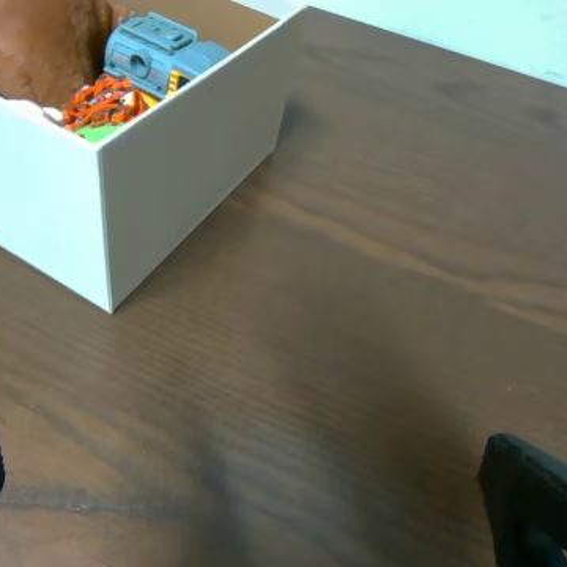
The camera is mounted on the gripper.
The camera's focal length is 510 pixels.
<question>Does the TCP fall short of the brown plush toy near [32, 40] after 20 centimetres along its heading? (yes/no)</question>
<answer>Yes.</answer>
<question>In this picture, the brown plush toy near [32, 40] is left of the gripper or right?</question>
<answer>Left.</answer>
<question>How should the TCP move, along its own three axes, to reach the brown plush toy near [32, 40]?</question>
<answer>11.8 centimetres left / 7.6 centimetres up / 24.8 centimetres forward.</answer>
